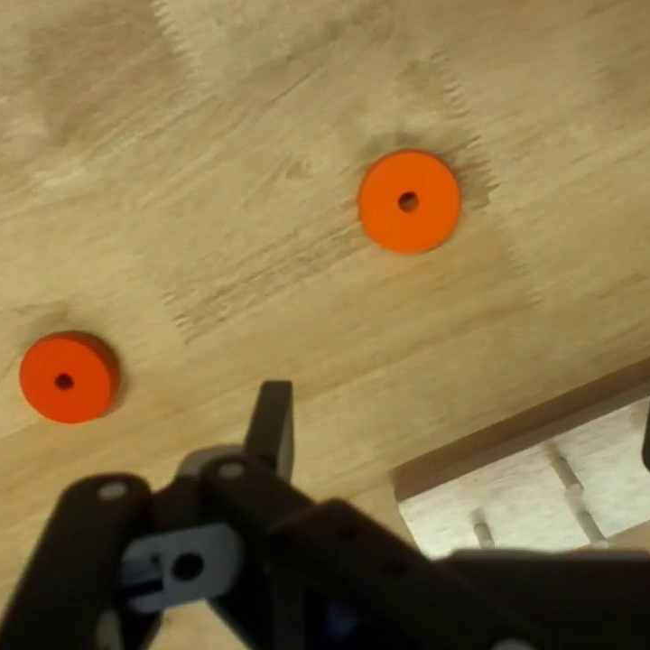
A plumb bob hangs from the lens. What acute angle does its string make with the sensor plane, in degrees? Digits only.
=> 74
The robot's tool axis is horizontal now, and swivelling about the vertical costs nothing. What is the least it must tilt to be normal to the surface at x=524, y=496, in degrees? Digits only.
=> 89
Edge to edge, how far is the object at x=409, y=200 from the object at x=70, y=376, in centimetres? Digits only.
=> 10.8
